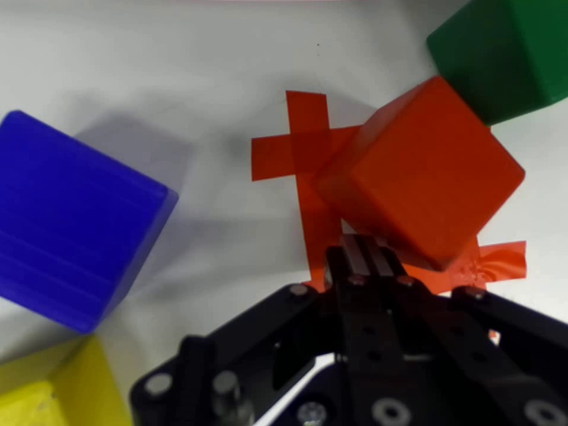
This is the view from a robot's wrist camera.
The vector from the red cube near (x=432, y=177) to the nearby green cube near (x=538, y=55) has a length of 6.2cm.
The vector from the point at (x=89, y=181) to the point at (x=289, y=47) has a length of 10.8cm.
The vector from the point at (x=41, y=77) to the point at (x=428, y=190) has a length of 15.4cm.
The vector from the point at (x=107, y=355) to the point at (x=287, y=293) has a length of 9.2cm.
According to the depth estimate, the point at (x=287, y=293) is 11.9cm from the camera.
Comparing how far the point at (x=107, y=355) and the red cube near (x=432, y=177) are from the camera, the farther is the point at (x=107, y=355).
